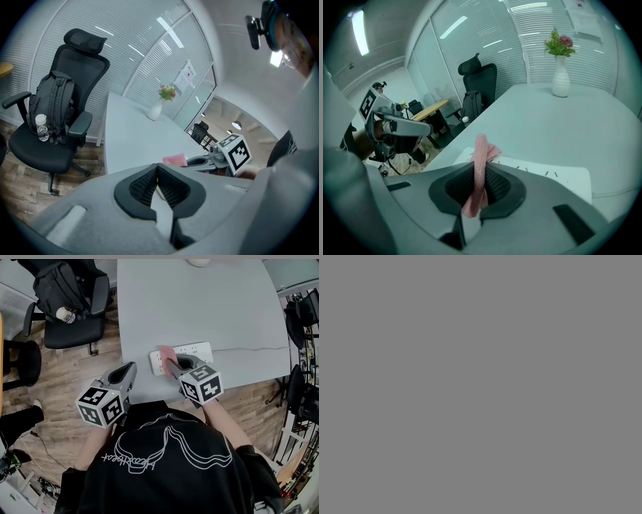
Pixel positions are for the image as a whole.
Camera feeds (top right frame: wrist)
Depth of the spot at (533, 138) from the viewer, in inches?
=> That's 6.1 inches.
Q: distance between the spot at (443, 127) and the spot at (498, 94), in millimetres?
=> It comes to 1806 millimetres.
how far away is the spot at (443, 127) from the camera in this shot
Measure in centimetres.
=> Approximately 207.1 centimetres.
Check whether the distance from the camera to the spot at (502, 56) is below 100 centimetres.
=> Yes
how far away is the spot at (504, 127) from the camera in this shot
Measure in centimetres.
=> Its depth is about 22.2 centimetres.
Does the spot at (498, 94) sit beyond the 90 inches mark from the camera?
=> No
